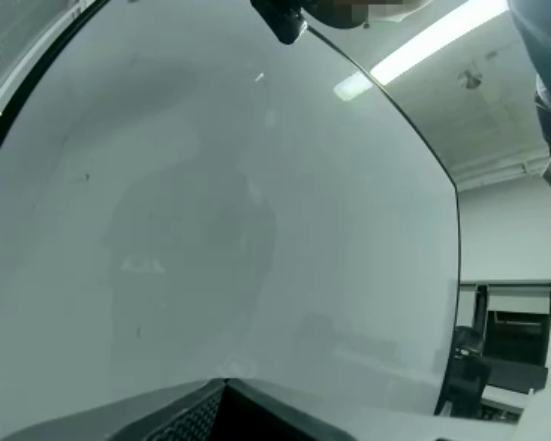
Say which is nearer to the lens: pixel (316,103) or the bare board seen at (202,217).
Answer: bare board seen at (202,217)
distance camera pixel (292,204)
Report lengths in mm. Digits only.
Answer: 276
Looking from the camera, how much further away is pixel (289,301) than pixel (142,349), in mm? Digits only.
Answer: 98
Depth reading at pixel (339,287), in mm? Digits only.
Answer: 296
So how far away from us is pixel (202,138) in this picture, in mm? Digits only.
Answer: 226
